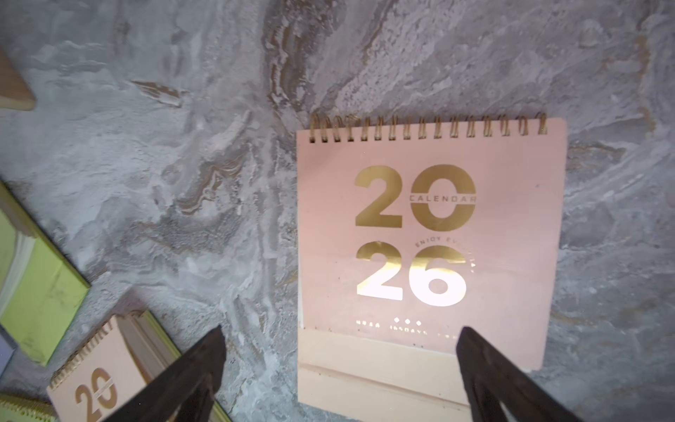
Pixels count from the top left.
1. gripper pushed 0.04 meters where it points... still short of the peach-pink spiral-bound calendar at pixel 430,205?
yes
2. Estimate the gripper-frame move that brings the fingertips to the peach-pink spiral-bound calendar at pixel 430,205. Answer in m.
right 0.055 / up 0.025 / forward 0.066
